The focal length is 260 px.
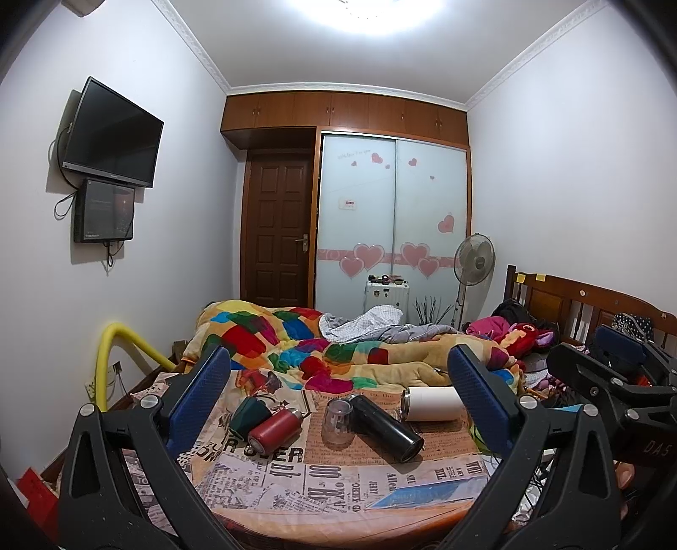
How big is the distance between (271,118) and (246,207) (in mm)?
1145

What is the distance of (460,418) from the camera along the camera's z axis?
0.52 meters

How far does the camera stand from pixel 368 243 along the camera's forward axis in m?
2.41

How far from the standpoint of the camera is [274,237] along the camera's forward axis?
299.5 centimetres

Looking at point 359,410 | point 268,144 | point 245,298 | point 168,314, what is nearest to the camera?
point 359,410

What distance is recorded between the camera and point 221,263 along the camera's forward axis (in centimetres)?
265.4

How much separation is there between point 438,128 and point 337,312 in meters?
2.15

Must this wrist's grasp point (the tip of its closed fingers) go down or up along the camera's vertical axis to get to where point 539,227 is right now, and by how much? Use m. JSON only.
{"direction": "up", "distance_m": 0.338}

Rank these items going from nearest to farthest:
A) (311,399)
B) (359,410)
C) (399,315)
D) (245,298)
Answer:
(359,410) → (311,399) → (399,315) → (245,298)

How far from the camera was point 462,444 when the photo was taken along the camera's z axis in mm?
427

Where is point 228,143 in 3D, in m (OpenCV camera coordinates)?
(-1.234, -1.442, 2.468)

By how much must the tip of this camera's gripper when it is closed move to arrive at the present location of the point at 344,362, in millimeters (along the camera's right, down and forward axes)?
(21, 324, 861)

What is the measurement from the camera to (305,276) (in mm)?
3045

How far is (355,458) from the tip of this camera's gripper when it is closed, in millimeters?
439

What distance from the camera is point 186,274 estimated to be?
6.232ft

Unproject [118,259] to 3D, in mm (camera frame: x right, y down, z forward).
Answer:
(-1221, -74, 1055)

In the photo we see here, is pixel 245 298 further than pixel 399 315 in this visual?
Yes

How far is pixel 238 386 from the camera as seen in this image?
0.72 m

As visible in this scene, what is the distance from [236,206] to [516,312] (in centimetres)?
302.9

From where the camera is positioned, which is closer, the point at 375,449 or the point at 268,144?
the point at 375,449

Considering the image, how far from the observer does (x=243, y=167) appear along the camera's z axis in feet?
9.45

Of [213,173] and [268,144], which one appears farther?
[268,144]

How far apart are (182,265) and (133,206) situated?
32.66 inches

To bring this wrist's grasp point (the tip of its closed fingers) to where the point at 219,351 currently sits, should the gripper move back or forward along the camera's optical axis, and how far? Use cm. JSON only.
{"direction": "back", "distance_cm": 2.7}

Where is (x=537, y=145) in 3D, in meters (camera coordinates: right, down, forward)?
(1.374, -0.880, 1.242)

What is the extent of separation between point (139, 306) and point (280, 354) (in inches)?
40.40

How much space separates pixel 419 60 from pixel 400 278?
6.358 feet
